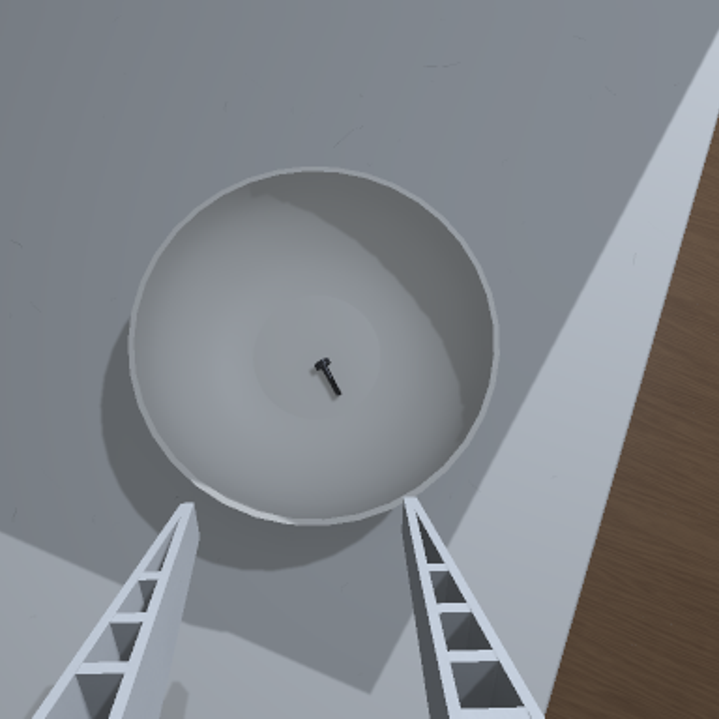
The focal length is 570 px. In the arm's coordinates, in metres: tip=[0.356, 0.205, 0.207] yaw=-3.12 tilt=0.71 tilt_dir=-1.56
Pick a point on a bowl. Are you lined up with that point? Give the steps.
Bowl: at (298, 308)
Spot straight below the gripper: (313, 502)
Error right in the picture ≈ -0.008 m
Error up in the picture ≈ 0.117 m
Picture right, in the arm's axes = (cos(yaw), sin(yaw)) = (cos(-3.12), sin(-3.12)) = (-1.000, -0.022)
Picture up, in the arm's axes = (-sin(yaw), cos(yaw)) = (0.022, -1.000)
Move = error right × picture right + error up × picture up = -0.008 × (-1.000, -0.022) + 0.117 × (0.022, -1.000) = (0.011, -0.117) m
Target = tip + move = (0.356, 0.205) + (0.011, -0.117) = (0.367, 0.088) m
Distance to move = √(0.011² + (-0.117)²) = 0.118 m
Lined up (within 0.02 m)? 0.118 ≥ 0.02, so no
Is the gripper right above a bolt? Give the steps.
Bolt: at (328, 375)
Spot straight below the gripper: (313, 502)
Error right in the picture ≈ 0.010 m
Error up in the picture ≈ 0.073 m
Picture right, in the arm's axes = (cos(yaw), sin(yaw)) = (cos(-3.12), sin(-3.12)) = (-1.000, -0.022)
Picture up, in the arm's axes = (-sin(yaw), cos(yaw)) = (0.022, -1.000)
Move = error right × picture right + error up × picture up = 0.010 × (-1.000, -0.022) + 0.073 × (0.022, -1.000) = (-0.008, -0.073) m
Target = tip + move = (0.356, 0.205) + (-0.008, -0.073) = (0.348, 0.132) m
Distance to move = √((-0.008)² + (-0.073)²) = 0.073 m
Lined up (within 0.02 m)? 0.073 ≥ 0.02, so no
